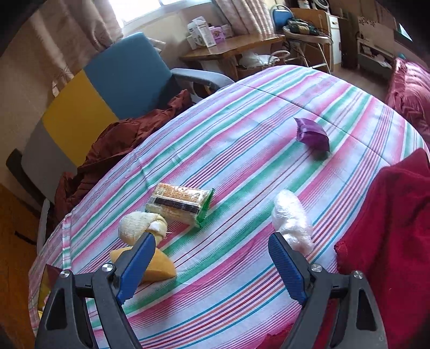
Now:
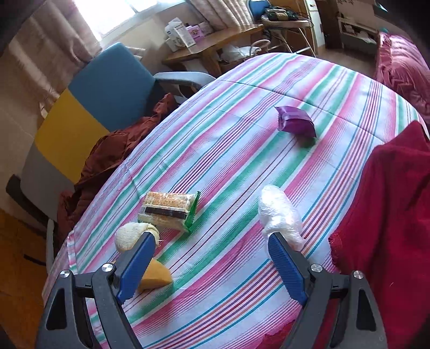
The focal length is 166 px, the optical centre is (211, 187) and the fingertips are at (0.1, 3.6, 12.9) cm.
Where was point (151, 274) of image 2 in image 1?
[155, 265]
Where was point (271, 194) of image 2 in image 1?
[288, 198]
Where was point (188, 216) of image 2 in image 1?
[200, 211]
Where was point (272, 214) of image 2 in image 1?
[288, 216]
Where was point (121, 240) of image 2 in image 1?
[126, 228]
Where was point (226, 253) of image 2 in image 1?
[235, 252]
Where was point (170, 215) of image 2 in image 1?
[181, 208]
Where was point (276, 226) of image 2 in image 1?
[291, 228]
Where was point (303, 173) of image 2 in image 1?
[314, 183]
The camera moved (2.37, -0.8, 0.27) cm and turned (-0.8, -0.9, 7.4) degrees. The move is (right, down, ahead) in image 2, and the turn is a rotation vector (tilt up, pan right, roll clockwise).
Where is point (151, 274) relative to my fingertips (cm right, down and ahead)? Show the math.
Match in image 1: (155, 265)
Lens distortion: too large to triangulate
Depth by eye ≈ 16.9 cm
Right of the camera ≈ -7.1 cm
Down from the camera ≈ 10.4 cm
Offset = (right, down, depth) - fingertips = (-7.1, 10.4, 16.9) - (0.1, 3.6, 12.9) = (-7.2, 6.8, 4.0) cm
Between the fingers? no
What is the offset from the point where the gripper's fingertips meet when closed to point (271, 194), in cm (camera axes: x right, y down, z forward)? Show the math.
Match in image 1: (288, 198)
Lens distortion: too large to triangulate
Depth by eye ≈ 15.4 cm
Right of the camera ≈ 5.9 cm
Down from the camera ≈ 0.7 cm
Offset = (right, down, depth) - fingertips = (5.9, 0.7, 15.4) - (0.1, 3.6, 12.9) = (5.8, -2.9, 2.5) cm
Between the fingers? no
